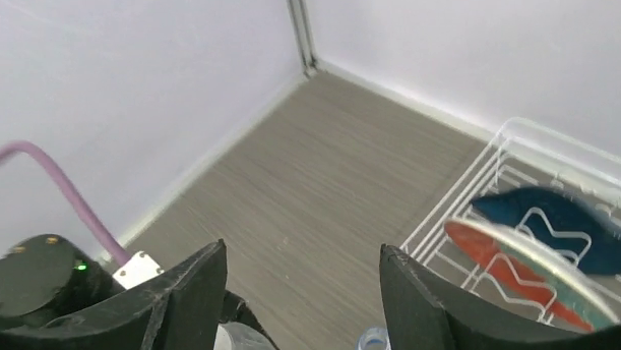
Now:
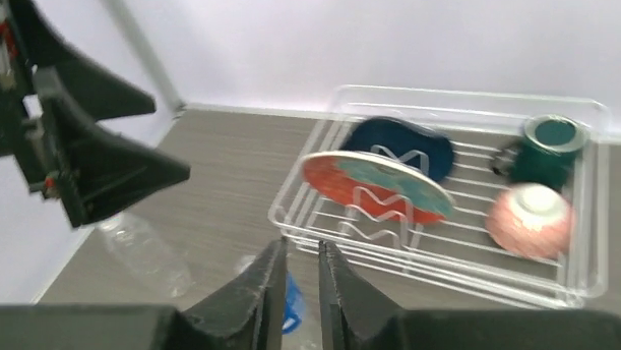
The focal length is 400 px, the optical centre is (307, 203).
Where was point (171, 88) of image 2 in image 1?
[308, 38]
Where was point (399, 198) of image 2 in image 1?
[544, 287]
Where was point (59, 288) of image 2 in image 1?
[156, 228]
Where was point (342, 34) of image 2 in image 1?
[539, 55]
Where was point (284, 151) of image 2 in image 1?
[414, 158]
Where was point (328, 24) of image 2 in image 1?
[527, 40]
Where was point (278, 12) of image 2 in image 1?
[471, 6]
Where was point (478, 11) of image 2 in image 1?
out of view
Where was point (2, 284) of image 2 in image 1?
[108, 207]
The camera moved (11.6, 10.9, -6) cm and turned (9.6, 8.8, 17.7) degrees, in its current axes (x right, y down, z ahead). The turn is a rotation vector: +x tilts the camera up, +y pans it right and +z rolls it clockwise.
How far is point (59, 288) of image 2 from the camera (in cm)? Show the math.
Match in image 1: (156, 228)
Lens distortion: small
Corrected for the turn = (156, 228) rotated by (-9.6, -8.8, -17.7) degrees = (102, 361)
Shift in y = 361 - 288 = 73 px
Pixels from centre = 361 - 203 = 158 px
Depth = (focal length * move down - pixels from centre * move ahead) / shift = (400 * 10.9 - 158 * (-6)) / 73 = (4360 - (-948)) / 73 = 5308 / 73 = 72.7 cm
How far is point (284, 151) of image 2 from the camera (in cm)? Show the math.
Match in image 1: (414, 158)
Lens distortion: small
Corrected for the turn = (414, 158) rotated by (-9.6, -8.8, -17.7) degrees = (343, 205)
Shift in x = 343 - 284 = 59 px
Pixels from centre = 343 - 307 = 36 px
Depth = (focal length * move right - pixels from centre * move ahead) / shift = (400 * 11.6 - 36 * (-6)) / 59 = (4640 - (-216)) / 59 = 4856 / 59 = 82.3 cm
